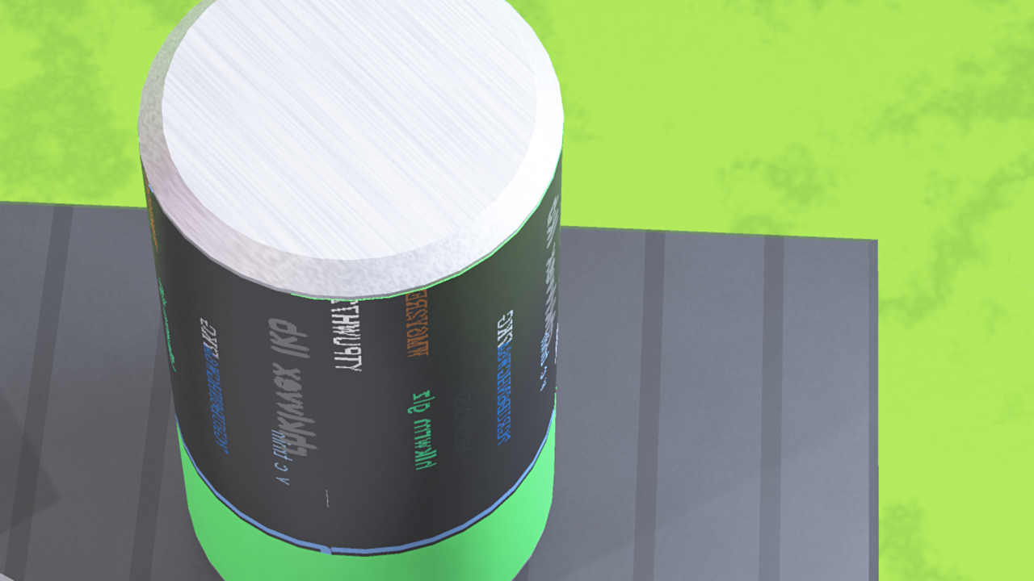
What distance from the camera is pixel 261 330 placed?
0.588 m

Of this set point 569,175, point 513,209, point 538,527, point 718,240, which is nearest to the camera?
point 513,209

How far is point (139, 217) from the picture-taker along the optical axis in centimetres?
72.3

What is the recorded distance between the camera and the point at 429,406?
60.6 cm

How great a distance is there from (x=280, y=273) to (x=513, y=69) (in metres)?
0.050

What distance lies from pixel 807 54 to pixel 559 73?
10.0 centimetres

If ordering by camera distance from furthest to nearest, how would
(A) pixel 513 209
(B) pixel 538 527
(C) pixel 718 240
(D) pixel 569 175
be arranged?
(D) pixel 569 175 → (C) pixel 718 240 → (B) pixel 538 527 → (A) pixel 513 209

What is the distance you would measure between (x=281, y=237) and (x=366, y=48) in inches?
1.47

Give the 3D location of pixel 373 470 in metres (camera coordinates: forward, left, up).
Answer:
(0.619, 0.023, -0.029)

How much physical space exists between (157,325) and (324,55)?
5.12 inches

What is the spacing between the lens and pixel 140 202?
1487mm

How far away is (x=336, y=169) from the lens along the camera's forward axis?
1.909 ft

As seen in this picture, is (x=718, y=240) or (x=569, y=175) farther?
(x=569, y=175)

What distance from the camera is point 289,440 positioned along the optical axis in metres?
0.614

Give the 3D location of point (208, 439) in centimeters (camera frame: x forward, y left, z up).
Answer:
(63.3, 5.1, -2.5)

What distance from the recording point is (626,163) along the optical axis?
1.498 metres

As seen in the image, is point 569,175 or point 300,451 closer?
point 300,451

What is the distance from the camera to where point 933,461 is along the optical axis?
142.7cm

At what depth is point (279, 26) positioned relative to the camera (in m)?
0.596

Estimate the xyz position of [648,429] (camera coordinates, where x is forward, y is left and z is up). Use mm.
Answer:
(699, -24, -26)

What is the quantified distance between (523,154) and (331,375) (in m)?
0.047

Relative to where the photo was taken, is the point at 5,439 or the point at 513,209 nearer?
the point at 513,209
